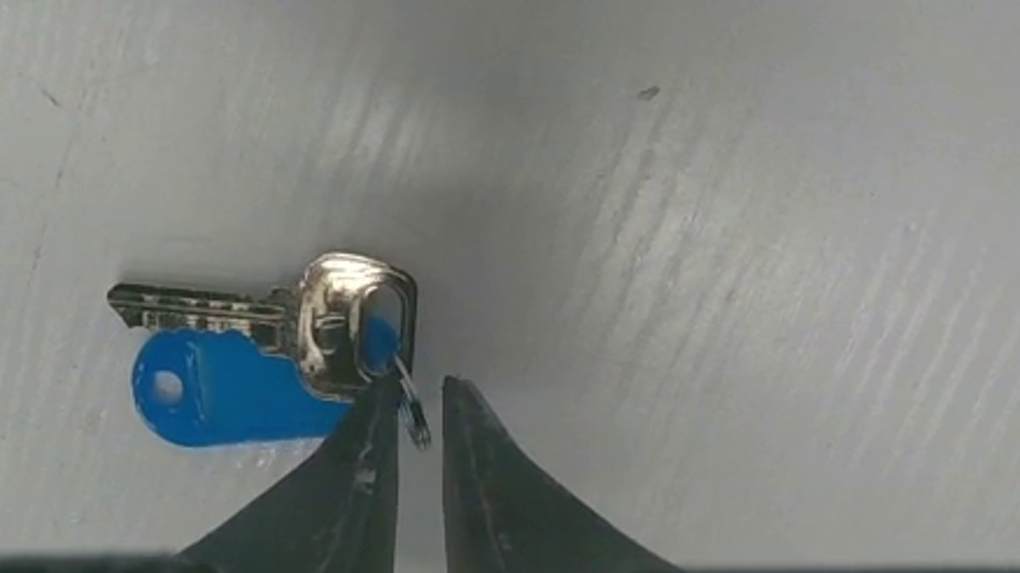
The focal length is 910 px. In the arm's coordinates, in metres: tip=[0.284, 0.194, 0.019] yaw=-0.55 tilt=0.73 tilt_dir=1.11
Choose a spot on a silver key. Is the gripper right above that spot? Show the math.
Silver key: at (308, 322)
Going straight down, the gripper lands at: (422, 387)
Gap right in the picture ≈ -0.020 m
Gap up in the picture ≈ 0.013 m
Picture right, in the arm's axes = (cos(yaw), sin(yaw)) = (cos(-0.55), sin(-0.55)) = (0.853, -0.523)
Picture up, in the arm's axes = (-sin(yaw), cos(yaw)) = (0.523, 0.853)
Move = gap right × picture right + gap up × picture up = -0.020 × (0.853, -0.523) + 0.013 × (0.523, 0.853) = (-0.010, 0.022) m
New position = tip + move = (0.284, 0.194) + (-0.010, 0.022) = (0.274, 0.216) m
Length of the move = √((-0.010)² + 0.022²) = 0.024 m
Lined up (within 0.02 m)? 0.024 ≥ 0.02, so no
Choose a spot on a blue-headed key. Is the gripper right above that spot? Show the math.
Blue-headed key: at (234, 369)
Going straight down, the gripper lands at: (422, 387)
Gap right in the picture ≈ -0.033 m
Gap up in the picture ≈ 0.003 m
Picture right, in the arm's axes = (cos(yaw), sin(yaw)) = (cos(-0.55), sin(-0.55)) = (0.853, -0.523)
Picture up, in the arm's axes = (-sin(yaw), cos(yaw)) = (0.523, 0.853)
Move = gap right × picture right + gap up × picture up = -0.033 × (0.853, -0.523) + 0.003 × (0.523, 0.853) = (-0.027, 0.020) m
New position = tip + move = (0.284, 0.194) + (-0.027, 0.020) = (0.257, 0.214) m
Length of the move = √((-0.027)² + 0.020²) = 0.034 m
Lined up (within 0.02 m)? 0.034 ≥ 0.02, so no
